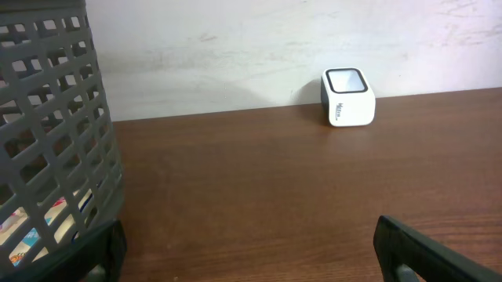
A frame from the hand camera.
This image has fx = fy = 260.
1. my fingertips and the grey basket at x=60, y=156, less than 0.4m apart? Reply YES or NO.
YES
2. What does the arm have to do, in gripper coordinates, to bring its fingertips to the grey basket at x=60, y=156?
0.162m to the left, 0.033m down, 0.115m forward
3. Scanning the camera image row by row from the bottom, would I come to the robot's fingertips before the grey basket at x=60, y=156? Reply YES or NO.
YES
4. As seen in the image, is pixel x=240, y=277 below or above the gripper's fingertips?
below
